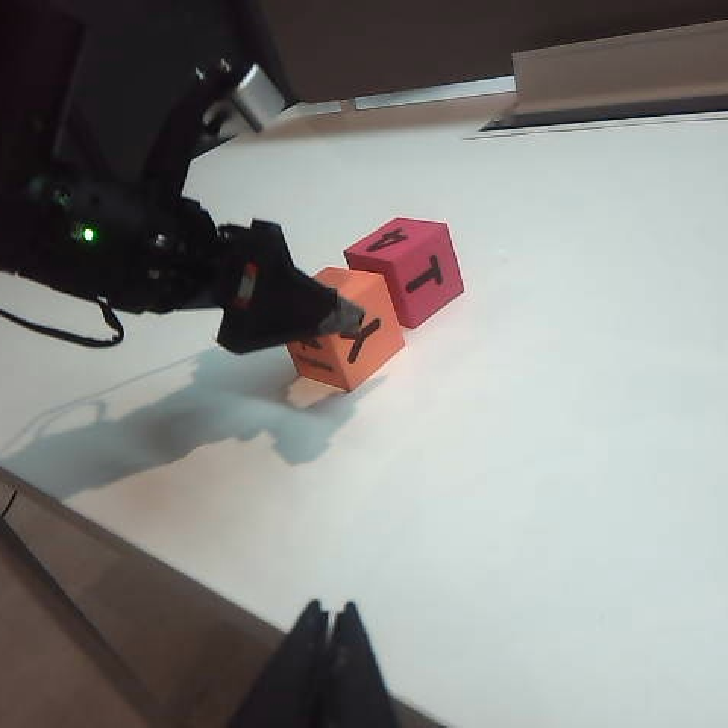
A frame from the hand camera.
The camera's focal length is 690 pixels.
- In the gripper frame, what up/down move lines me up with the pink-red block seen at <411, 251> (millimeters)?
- Down 81 millimeters
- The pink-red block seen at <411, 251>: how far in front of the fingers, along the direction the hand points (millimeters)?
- Approx. 334 millimeters
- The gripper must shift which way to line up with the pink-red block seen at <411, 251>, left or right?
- Right
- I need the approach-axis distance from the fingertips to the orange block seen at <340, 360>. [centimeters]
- Approx. 27 centimeters
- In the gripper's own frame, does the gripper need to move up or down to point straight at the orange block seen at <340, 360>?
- Down
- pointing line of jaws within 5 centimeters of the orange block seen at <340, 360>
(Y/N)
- N
